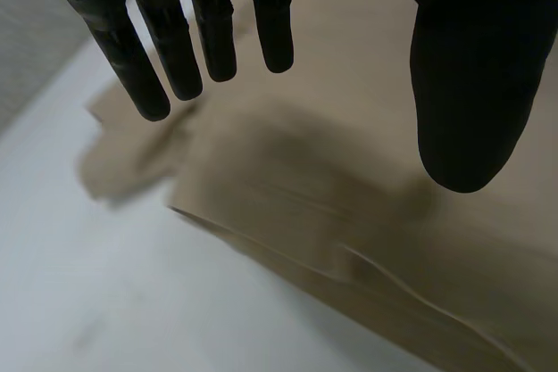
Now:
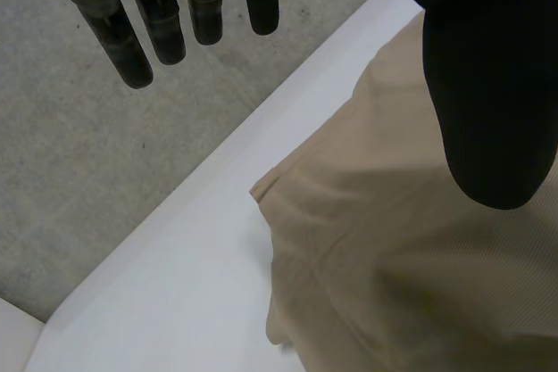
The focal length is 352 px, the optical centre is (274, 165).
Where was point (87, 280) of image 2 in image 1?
out of view
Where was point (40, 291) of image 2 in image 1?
out of view
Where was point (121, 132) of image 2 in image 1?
out of view
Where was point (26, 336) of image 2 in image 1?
out of view
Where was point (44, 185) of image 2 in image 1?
out of view
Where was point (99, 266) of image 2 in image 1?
out of view
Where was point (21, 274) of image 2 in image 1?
out of view
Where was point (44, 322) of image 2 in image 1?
out of view
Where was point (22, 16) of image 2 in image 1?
out of view
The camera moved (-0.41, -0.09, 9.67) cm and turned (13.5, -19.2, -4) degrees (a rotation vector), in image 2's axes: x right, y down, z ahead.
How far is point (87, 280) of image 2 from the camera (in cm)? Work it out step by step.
Same point in image 1: out of view, so can't triangulate
Estimated depth ~ 64.2 cm
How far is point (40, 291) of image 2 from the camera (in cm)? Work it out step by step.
Same point in image 1: out of view, so can't triangulate
Estimated depth ~ 63.9 cm
